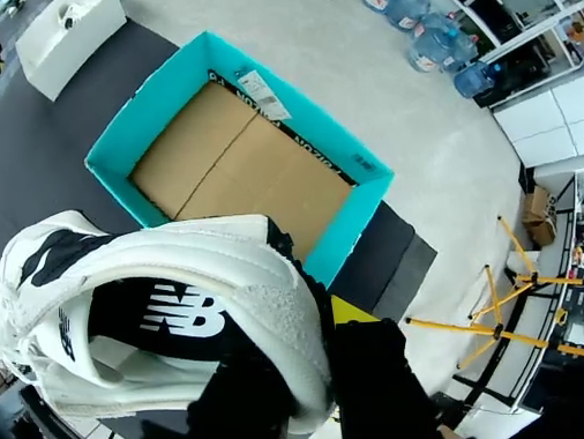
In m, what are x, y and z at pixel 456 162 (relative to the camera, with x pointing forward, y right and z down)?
(1.536, 1.273, -0.438)

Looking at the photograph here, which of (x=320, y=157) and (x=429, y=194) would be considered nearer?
(x=320, y=157)

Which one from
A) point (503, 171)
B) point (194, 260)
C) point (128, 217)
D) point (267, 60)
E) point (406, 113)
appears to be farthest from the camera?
point (503, 171)

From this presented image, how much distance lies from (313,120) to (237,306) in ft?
1.161

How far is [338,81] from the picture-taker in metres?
1.356

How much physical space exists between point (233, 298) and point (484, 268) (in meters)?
2.254

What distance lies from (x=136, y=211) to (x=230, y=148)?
22.7cm

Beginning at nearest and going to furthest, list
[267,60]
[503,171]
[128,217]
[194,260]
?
[194,260]
[128,217]
[267,60]
[503,171]

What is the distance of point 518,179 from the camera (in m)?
1.761

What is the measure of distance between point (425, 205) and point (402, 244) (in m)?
1.128

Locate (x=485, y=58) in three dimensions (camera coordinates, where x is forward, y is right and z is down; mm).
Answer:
(1310, 1742, -1481)

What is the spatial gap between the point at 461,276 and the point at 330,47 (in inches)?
76.70

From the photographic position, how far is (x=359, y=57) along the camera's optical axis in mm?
1397

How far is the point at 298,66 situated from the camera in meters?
1.306

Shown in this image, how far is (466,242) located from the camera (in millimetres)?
1523

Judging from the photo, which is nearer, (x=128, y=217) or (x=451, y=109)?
(x=128, y=217)

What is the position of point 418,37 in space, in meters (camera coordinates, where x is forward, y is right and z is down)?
(1.319, 0.964, -1.440)

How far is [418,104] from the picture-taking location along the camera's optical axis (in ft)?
4.864

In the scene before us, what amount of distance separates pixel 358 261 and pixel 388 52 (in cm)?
178.7

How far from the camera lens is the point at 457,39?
120.5 centimetres

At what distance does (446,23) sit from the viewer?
114.5 centimetres

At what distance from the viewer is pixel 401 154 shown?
1.425m

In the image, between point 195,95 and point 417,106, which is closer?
point 195,95
